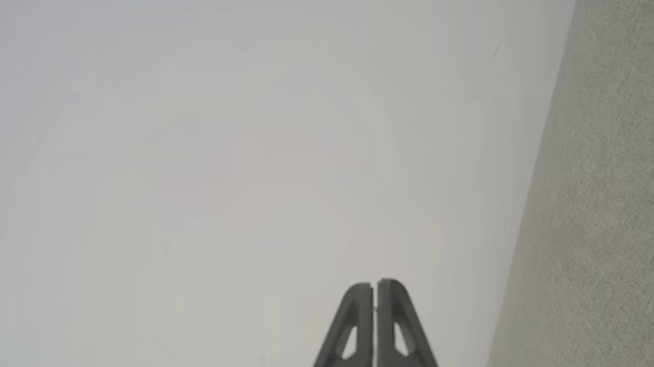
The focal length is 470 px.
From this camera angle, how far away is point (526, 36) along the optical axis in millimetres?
500

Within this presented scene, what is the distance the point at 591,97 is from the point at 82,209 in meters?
0.545

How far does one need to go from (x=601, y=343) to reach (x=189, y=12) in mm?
469

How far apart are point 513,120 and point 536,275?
0.229 m

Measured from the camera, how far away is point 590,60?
0.970 feet

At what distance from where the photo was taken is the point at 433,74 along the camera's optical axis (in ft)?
1.687

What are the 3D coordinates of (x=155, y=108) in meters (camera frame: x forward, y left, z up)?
(0.534, 0.186, 0.081)

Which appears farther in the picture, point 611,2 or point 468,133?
point 468,133

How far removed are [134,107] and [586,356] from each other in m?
0.491

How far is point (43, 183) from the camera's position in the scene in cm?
56.4

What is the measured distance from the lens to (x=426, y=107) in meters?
0.525

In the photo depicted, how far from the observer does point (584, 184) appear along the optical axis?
0.287 metres

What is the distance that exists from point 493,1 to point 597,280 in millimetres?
339

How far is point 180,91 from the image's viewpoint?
1.731ft

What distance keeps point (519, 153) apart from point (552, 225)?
0.223 metres

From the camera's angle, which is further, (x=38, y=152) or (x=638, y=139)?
(x=38, y=152)

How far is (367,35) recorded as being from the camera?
0.503 metres

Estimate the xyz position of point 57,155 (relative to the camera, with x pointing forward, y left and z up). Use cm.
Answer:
(55.3, 30.1, 3.0)

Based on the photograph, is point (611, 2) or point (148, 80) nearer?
point (611, 2)

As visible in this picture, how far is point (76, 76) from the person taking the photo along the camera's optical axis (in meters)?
0.523

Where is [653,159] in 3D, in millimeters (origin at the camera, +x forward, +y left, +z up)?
(215, -158, 12)
